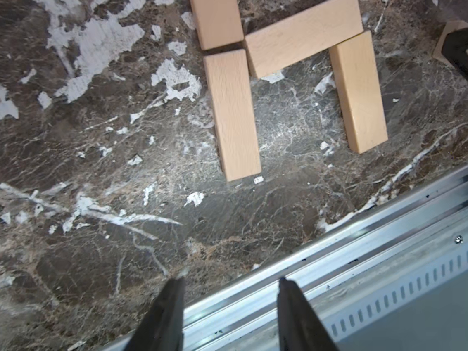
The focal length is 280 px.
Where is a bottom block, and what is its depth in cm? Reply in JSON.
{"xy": [225, 65], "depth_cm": 19.1}
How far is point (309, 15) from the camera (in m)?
0.195
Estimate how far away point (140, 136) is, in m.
0.205
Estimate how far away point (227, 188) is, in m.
0.232
